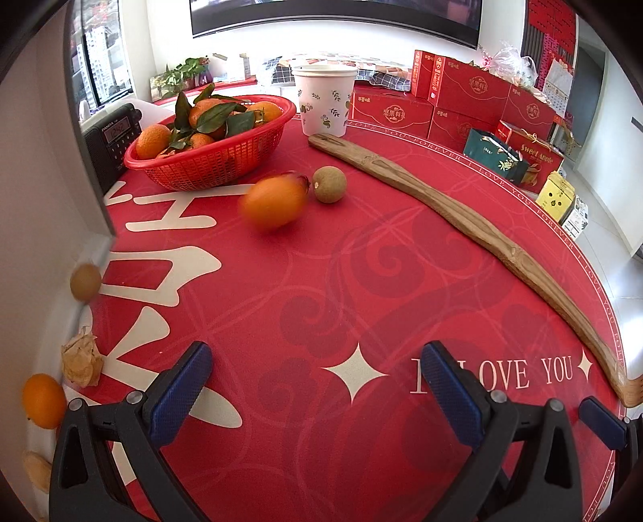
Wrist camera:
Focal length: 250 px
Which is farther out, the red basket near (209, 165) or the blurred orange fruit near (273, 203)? red basket
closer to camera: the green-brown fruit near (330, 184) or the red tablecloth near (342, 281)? red tablecloth
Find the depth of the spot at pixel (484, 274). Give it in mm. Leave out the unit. 141
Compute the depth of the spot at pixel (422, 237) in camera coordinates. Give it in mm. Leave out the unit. 159
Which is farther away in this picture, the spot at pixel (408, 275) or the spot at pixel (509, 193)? spot at pixel (509, 193)
